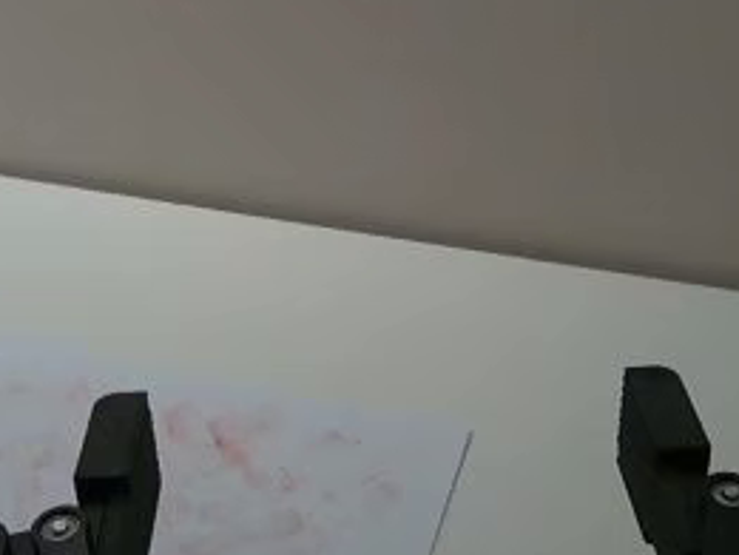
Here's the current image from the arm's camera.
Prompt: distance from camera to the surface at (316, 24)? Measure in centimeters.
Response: Around 53.3 cm.

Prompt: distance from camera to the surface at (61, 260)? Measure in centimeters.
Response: Around 54.8 cm.

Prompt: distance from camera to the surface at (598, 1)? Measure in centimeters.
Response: Around 49.1 cm.

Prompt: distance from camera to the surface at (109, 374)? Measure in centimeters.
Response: Around 46.9 cm.

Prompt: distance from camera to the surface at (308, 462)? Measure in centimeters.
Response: Around 42.6 cm.

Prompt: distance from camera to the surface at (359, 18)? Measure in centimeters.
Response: Around 52.6 cm.

